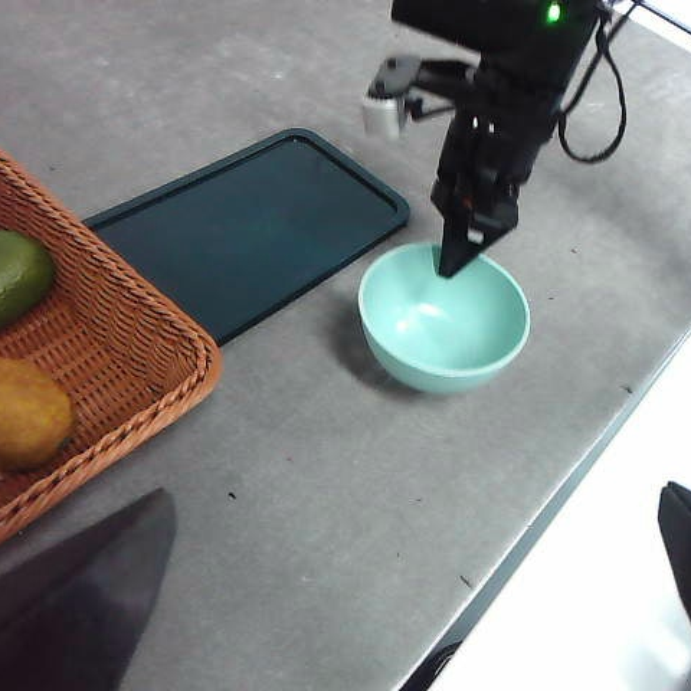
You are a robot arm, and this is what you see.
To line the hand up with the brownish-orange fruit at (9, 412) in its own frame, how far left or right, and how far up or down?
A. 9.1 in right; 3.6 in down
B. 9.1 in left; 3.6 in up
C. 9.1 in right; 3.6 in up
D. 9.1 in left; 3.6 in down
D.
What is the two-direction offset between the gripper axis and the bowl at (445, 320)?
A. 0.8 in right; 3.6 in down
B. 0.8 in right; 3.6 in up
A.
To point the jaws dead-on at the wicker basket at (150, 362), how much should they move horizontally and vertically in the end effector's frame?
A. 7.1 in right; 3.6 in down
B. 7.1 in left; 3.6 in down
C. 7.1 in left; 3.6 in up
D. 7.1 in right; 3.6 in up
B.
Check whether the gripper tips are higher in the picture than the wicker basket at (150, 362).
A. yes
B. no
B.
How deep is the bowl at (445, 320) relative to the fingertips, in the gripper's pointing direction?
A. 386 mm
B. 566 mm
A.
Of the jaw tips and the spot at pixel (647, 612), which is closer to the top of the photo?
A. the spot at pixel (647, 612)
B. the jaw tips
B.
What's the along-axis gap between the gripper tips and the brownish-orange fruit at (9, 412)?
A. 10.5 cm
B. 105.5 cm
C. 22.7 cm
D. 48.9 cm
C.
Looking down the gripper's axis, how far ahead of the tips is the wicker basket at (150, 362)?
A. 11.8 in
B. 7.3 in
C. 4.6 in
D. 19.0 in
A.
